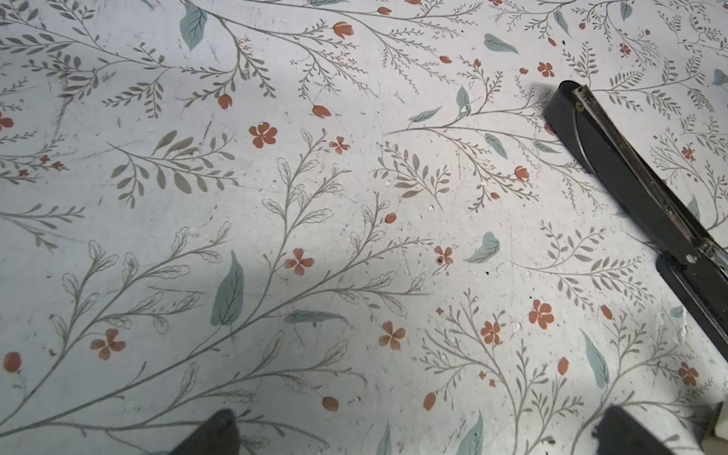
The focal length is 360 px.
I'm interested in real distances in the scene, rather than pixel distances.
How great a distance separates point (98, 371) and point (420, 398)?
0.474 ft

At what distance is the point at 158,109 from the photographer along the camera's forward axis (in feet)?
0.76

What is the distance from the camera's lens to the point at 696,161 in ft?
0.90

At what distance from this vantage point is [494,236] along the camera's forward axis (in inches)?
8.88

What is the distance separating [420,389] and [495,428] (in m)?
0.04

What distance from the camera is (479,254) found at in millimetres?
220

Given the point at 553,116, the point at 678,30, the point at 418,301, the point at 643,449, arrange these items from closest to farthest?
the point at 643,449 < the point at 418,301 < the point at 553,116 < the point at 678,30

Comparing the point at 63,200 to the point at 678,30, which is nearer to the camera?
the point at 63,200

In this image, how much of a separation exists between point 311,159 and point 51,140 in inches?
5.13

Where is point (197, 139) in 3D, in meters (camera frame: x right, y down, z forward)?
(-0.093, -0.048, 0.226)

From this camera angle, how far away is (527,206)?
0.24 m

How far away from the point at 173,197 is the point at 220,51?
0.10 meters

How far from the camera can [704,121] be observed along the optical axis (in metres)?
0.30

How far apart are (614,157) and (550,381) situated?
0.15m

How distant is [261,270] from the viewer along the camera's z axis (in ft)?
0.66

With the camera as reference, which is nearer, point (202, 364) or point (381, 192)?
point (202, 364)

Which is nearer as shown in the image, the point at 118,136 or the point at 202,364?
the point at 202,364

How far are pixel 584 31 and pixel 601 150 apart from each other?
156 millimetres

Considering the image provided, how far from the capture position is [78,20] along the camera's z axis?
24.7cm

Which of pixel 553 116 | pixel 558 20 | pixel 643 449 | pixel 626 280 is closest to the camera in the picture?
pixel 643 449

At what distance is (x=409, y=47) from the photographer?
27.8 centimetres

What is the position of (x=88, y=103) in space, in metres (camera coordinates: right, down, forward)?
(-0.150, -0.065, 0.227)

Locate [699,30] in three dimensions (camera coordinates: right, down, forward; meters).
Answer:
(0.376, -0.207, 0.353)
